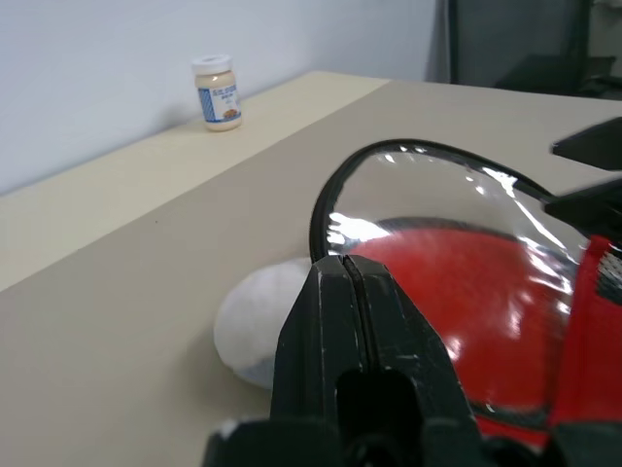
The small jar at pixel (215, 78) less wide than 120 millimetres? Yes.
Compute the real length of the small jar at pixel (215, 78). [mm] 106 millimetres.
